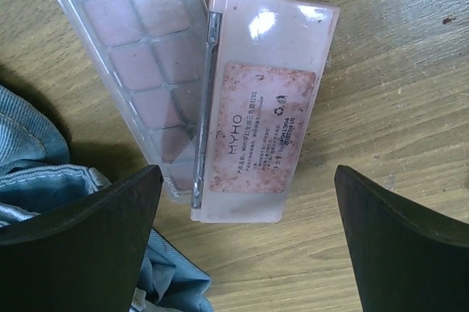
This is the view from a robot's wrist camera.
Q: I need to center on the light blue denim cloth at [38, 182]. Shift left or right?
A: From what I can see, left.
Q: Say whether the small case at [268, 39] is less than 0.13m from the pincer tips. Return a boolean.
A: true
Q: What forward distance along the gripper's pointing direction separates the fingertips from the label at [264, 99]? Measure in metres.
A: 0.007m in the pointing direction.
